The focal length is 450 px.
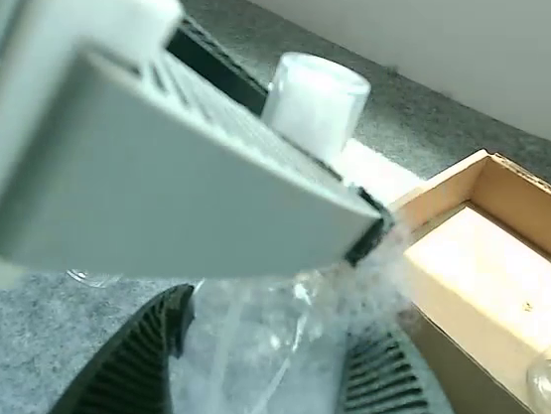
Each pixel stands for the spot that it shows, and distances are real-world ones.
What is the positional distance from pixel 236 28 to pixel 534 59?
298mm

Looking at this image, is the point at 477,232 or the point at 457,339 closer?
the point at 457,339

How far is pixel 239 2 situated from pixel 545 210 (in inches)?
16.89

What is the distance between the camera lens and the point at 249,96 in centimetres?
10.7

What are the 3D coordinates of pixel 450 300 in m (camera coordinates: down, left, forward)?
(0.054, -0.101, 0.258)

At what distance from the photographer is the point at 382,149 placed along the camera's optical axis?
1.203 feet

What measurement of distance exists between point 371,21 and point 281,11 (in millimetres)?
123

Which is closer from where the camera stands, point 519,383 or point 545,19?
point 519,383

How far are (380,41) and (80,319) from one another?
0.405 meters

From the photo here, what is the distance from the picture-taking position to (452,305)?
0.837 feet

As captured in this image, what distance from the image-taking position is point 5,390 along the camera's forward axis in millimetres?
188

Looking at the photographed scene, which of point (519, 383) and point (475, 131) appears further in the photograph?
point (475, 131)

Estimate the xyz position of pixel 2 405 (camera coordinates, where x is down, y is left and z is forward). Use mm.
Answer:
(81, 112, 184)

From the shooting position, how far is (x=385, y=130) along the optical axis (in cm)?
38.9

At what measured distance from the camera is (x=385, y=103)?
16.72 inches

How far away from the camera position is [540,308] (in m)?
0.264

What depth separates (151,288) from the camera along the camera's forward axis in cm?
23.5
